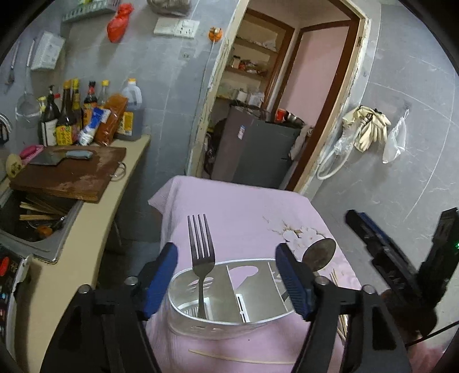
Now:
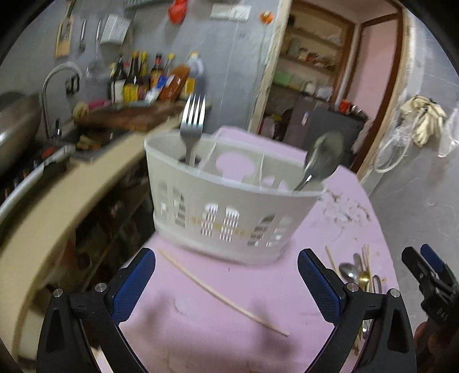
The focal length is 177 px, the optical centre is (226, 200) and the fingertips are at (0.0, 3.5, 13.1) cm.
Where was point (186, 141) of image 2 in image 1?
[197, 272]
